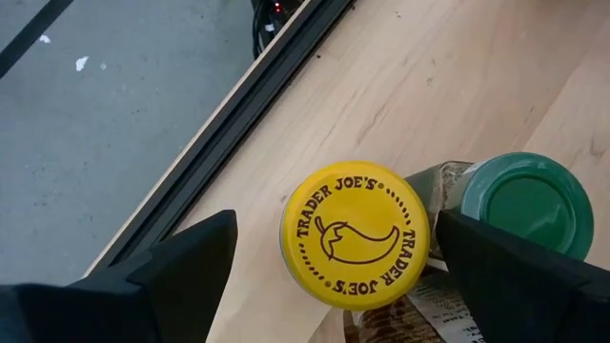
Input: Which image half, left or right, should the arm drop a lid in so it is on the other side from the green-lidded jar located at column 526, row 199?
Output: Left
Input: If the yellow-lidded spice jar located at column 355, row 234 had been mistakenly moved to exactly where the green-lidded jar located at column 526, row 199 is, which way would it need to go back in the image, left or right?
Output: Left
